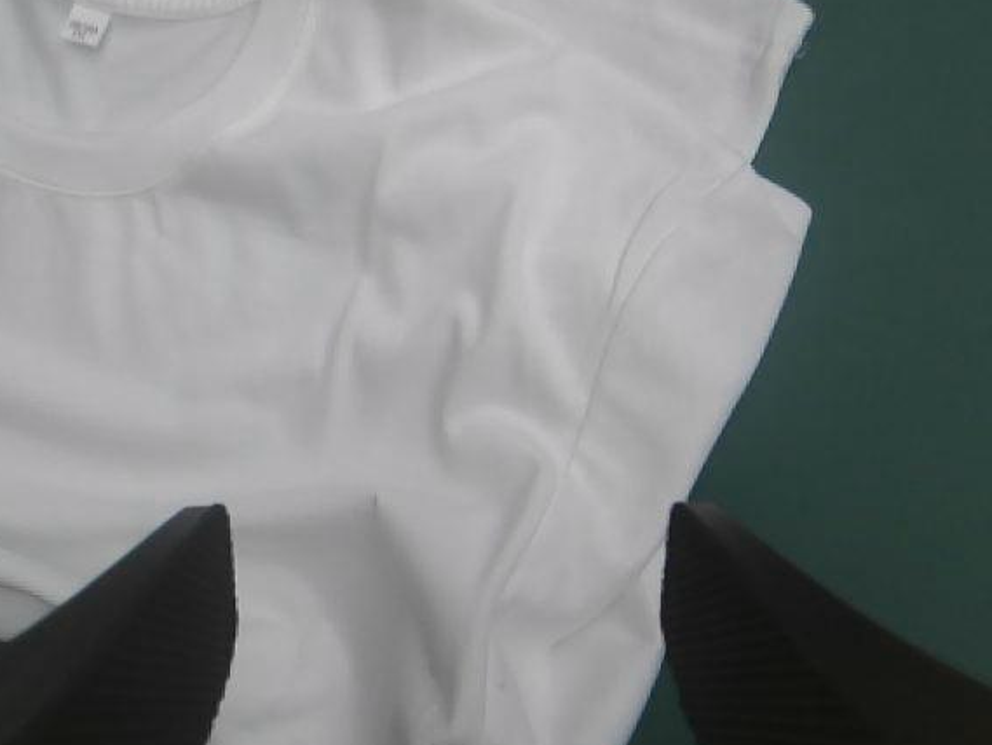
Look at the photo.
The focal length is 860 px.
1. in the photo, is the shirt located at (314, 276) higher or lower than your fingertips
higher
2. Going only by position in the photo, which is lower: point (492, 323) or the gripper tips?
the gripper tips
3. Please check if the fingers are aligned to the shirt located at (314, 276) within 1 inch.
nope
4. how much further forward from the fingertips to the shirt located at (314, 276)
7.7 inches
